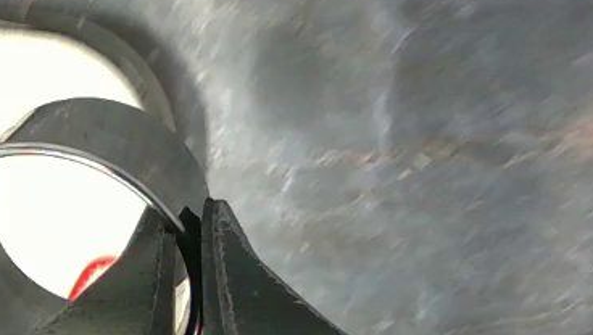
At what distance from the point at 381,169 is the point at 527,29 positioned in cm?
6.2

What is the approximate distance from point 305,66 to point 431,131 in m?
0.04

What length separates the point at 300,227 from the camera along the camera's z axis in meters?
0.25

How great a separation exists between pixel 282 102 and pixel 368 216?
4.8 centimetres

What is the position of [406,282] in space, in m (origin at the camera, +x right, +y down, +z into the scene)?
(0.037, 0.039, 0.247)

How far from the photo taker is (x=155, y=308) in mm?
87

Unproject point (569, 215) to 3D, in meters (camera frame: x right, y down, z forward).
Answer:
(0.083, 0.014, 0.228)

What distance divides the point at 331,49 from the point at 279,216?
62 mm

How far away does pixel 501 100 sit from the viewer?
0.22 meters

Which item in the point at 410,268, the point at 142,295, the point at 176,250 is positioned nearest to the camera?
the point at 142,295

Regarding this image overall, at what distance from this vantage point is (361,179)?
239 millimetres

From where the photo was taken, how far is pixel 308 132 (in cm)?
23.9

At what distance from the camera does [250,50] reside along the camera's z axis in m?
0.23

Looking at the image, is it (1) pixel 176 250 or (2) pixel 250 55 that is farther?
(2) pixel 250 55

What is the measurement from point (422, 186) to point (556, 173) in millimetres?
40

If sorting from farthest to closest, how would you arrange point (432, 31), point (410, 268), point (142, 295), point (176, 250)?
point (410, 268)
point (432, 31)
point (176, 250)
point (142, 295)

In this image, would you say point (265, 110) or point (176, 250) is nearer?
point (176, 250)

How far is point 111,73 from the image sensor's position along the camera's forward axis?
23.4 cm

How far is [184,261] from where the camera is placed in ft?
0.34

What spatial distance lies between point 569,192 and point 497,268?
0.110 feet

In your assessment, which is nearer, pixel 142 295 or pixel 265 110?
pixel 142 295

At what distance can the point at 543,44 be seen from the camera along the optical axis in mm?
215

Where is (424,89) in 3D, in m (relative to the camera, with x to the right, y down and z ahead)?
(0.039, -0.025, 0.226)
